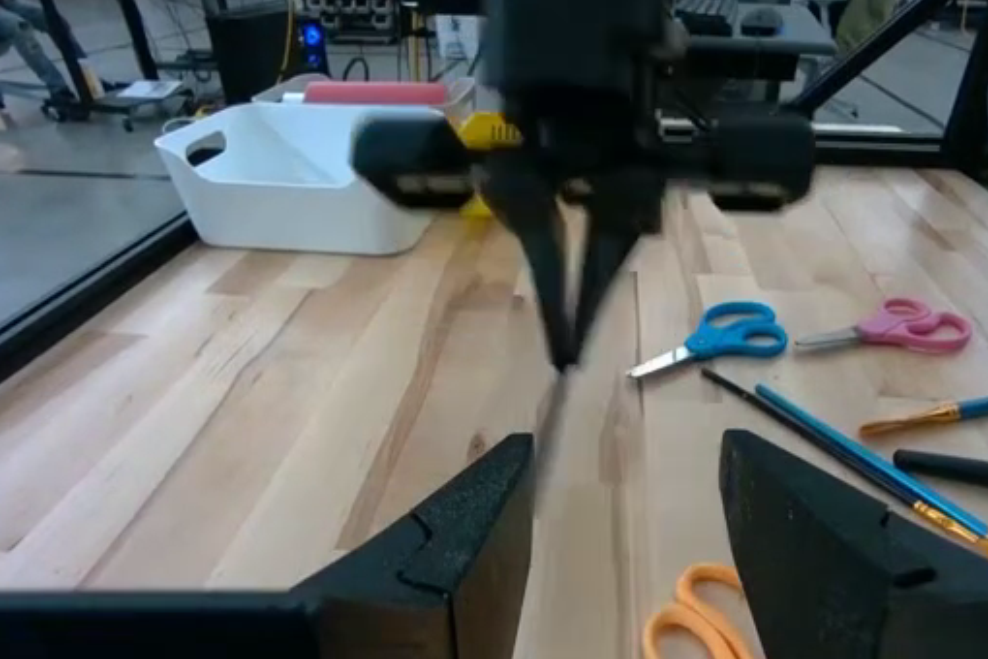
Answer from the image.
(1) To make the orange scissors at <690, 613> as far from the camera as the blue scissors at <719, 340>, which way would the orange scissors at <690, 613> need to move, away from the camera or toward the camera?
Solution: Away from the camera.
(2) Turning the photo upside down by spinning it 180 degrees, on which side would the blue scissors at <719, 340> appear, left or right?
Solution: Left.
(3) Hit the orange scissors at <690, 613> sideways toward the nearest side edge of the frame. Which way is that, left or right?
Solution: Right.
